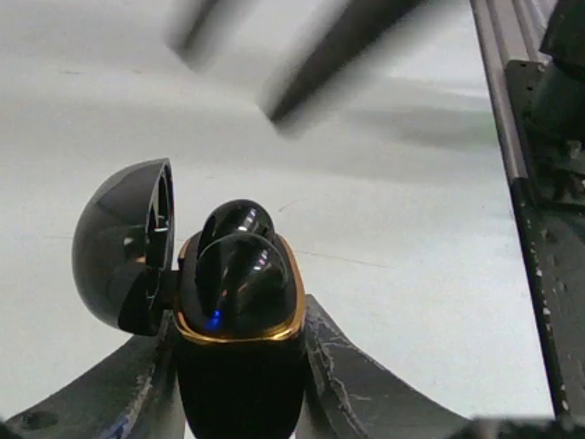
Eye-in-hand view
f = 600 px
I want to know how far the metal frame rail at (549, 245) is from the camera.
440 millimeters
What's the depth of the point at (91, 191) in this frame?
442 millimeters
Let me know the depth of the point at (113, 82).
541 millimeters
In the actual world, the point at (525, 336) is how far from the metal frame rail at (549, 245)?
86 millimeters
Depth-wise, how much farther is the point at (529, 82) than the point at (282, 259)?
469 millimeters
